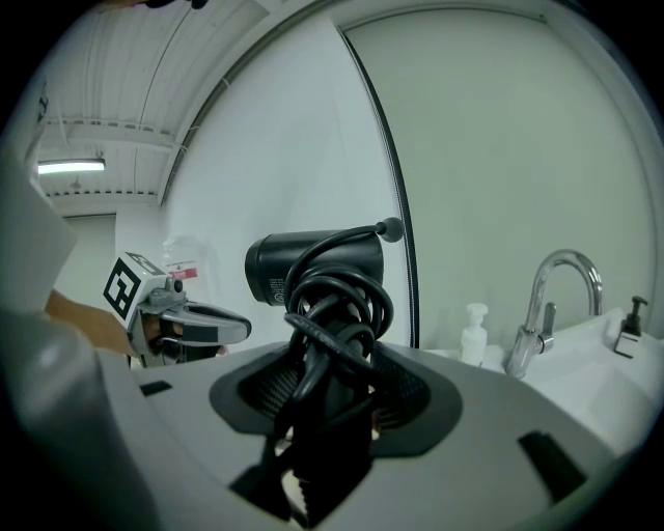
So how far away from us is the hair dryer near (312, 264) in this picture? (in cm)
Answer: About 11.4 centimeters
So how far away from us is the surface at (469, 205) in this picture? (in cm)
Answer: About 35.7 centimeters
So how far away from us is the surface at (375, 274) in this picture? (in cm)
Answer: About 11.8 centimeters
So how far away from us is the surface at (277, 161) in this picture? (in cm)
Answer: About 48.6 centimeters
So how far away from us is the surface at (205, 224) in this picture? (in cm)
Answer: About 84.6 centimeters
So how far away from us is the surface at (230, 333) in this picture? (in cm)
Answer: About 15.5 centimeters
